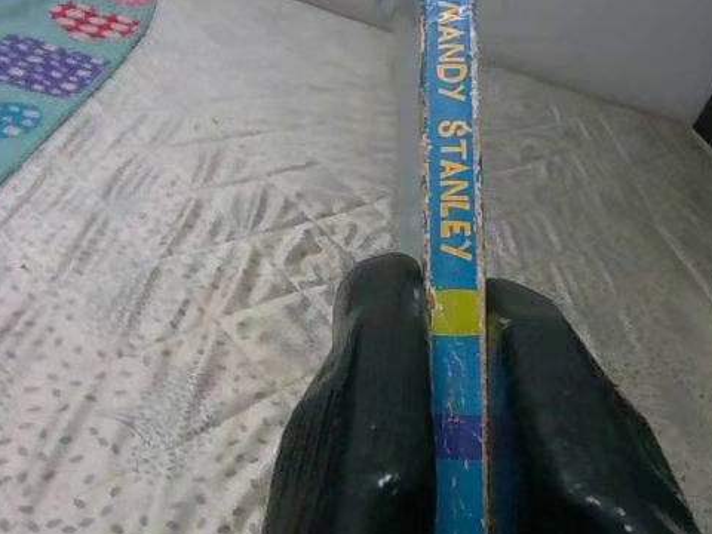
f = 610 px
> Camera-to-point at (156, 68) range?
91.6 cm
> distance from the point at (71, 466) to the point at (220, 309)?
18.9 cm
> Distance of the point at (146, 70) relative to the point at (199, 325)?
51.0 cm
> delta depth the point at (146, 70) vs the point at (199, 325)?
34.2 cm
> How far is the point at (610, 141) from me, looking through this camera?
122.5 cm
